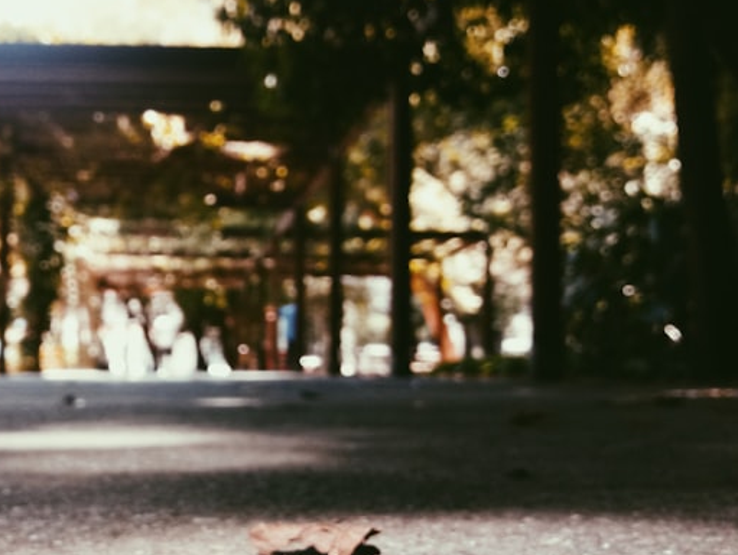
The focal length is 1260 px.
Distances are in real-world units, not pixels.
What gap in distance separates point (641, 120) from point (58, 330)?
11.3 metres

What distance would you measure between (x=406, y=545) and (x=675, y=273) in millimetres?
7658

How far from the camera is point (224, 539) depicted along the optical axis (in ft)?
5.56

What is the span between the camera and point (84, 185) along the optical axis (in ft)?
57.1

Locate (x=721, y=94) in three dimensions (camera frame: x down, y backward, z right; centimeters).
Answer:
(-136, -973, 260)

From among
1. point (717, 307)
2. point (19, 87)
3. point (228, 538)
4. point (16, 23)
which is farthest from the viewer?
point (16, 23)

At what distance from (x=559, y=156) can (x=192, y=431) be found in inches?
169

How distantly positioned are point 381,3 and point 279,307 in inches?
657

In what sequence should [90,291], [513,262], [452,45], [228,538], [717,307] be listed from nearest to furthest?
[228,538]
[717,307]
[452,45]
[513,262]
[90,291]

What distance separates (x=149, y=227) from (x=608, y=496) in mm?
18308

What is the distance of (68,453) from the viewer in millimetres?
2999

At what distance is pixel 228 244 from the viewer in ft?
75.5

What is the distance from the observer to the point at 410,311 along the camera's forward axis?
11.1 m

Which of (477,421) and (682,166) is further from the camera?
(682,166)

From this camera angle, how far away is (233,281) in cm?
3064

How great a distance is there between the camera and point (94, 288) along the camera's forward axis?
2889 cm

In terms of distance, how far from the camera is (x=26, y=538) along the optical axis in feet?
5.50

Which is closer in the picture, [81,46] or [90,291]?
[81,46]

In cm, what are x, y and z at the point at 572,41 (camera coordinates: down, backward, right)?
(-171, -939, 147)

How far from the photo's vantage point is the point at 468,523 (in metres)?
1.86

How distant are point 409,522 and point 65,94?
35.0ft

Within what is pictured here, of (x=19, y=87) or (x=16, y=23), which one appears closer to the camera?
(x=19, y=87)

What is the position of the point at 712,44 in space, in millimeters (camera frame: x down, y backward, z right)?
(-1054, -5916, 1544)
